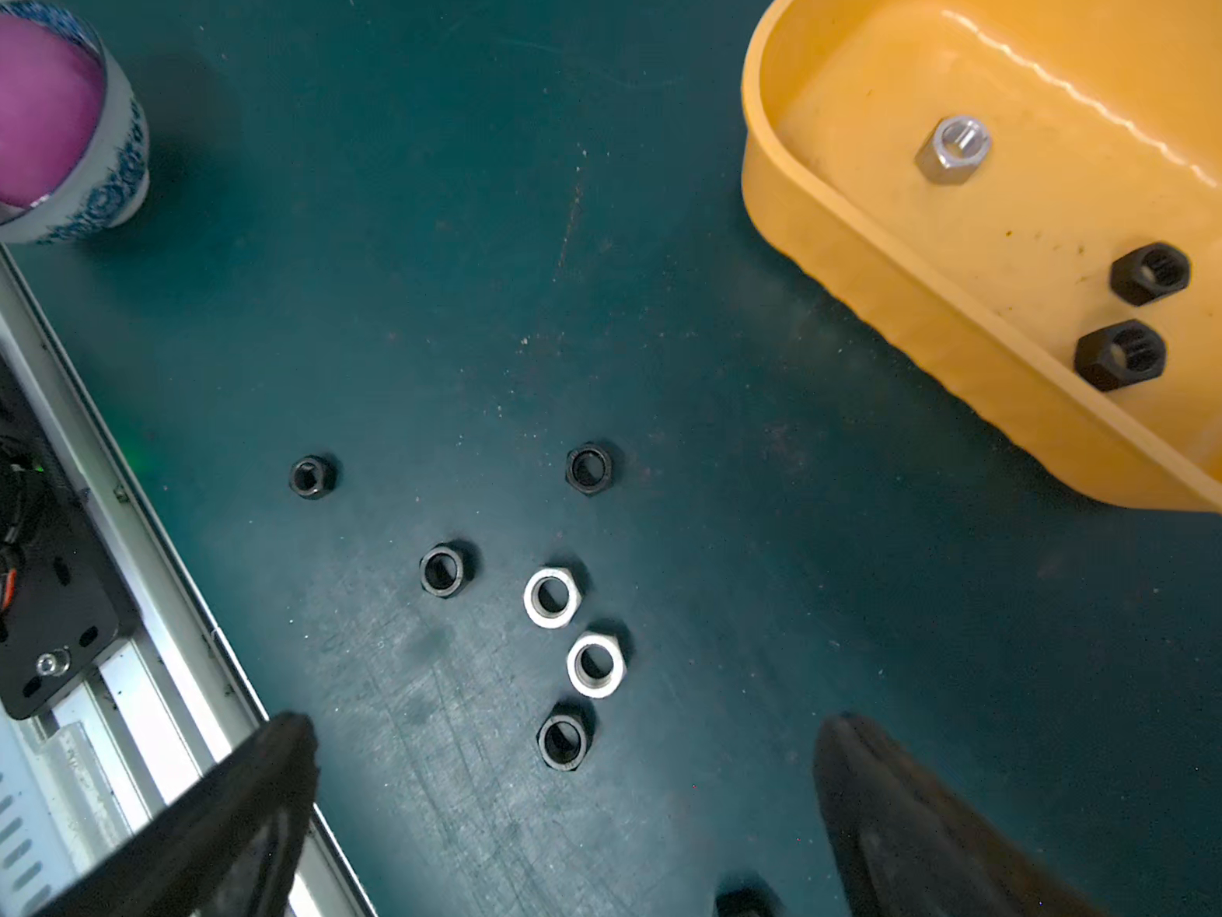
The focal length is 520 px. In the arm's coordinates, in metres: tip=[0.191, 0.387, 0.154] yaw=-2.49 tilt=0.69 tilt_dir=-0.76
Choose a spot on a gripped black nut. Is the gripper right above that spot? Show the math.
Gripped black nut: at (314, 474)
Going straight down, the gripper lands at: (593, 650)
Error right in the picture: about -0.137 m
Error up in the picture: about 0.072 m
Picture right, in the arm's axes = (cos(yaw), sin(yaw)) = (cos(-2.49), sin(-2.49)) = (-0.795, -0.606)
Picture up, in the arm's axes = (-sin(yaw), cos(yaw)) = (0.606, -0.795)
Move = error right * picture right + error up * picture up = -0.137 * (-0.795, -0.606) + 0.072 * (0.606, -0.795) = (0.153, 0.026) m
Goal = tip + move = (0.191, 0.387) + (0.153, 0.026) = (0.344, 0.413) m
Distance to move = sqrt(0.153^2 + 0.026^2) = 0.155 m
Lined up (within 0.02 m)? 0.155 >= 0.02, so no
